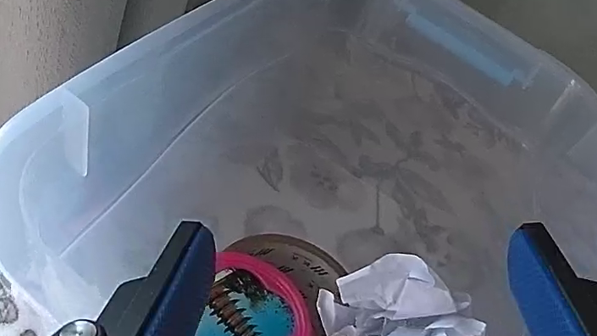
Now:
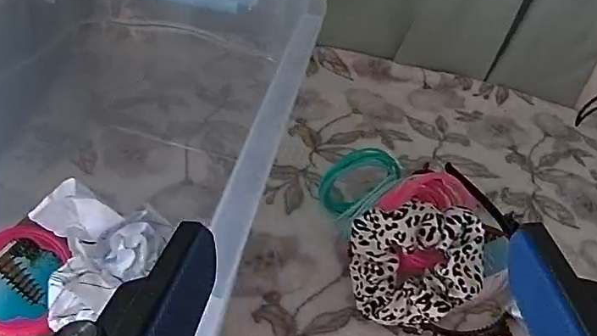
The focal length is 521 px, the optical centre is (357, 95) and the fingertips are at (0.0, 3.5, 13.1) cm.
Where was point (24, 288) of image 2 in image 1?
[240, 335]
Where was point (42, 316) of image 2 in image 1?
out of view
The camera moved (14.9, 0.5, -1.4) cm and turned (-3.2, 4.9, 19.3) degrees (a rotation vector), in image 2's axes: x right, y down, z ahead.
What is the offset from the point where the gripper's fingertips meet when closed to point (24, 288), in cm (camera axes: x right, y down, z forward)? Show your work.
Match in image 1: (240, 335)
Lens distortion: too large to triangulate
Estimated depth ≈ 22.8 cm
Right of the camera ≈ -18.3 cm
Down from the camera ≈ 10.6 cm
From the fingertips = (right, down, depth) − fingertips = (-18.3, 10.6, 22.8) − (0.0, 3.5, 13.1) = (-18.3, 7.1, 9.7) cm
Is that point where the fingertips would close? no
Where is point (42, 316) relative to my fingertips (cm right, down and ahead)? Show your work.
Match in image 1: out of view, so can't triangulate
Estimated depth ≈ 22.1 cm
Right of the camera ≈ -16.7 cm
Down from the camera ≈ 11.7 cm
From the fingertips = (right, down, depth) − fingertips = (-16.7, 11.7, 22.1) − (0.0, 3.5, 13.1) = (-16.7, 8.2, 9.0) cm
Is that point where the fingertips would close? no
